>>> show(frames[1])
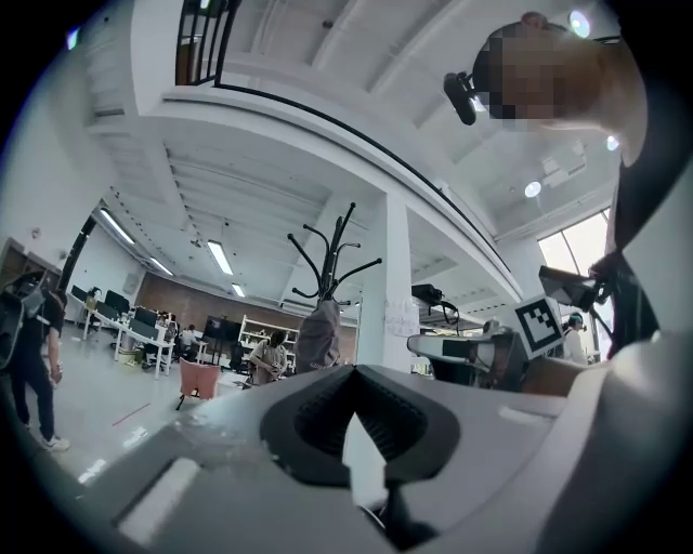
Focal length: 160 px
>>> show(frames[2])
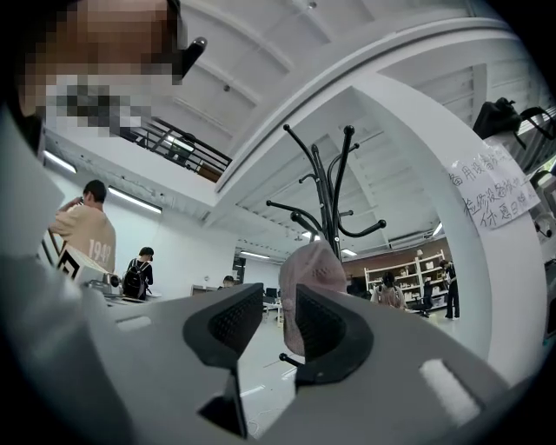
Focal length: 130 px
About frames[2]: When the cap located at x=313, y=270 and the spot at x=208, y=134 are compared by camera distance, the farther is the spot at x=208, y=134.
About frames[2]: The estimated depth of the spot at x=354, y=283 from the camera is 3.6 m.
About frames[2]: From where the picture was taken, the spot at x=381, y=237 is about 3.2 m away.
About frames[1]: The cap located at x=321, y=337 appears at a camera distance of 0.4 m.
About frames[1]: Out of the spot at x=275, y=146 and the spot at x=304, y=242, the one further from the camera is the spot at x=304, y=242.
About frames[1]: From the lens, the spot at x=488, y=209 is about 3.7 m away.
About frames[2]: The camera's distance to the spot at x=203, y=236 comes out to 2.9 m.
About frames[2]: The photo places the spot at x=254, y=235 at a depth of 3.7 m.
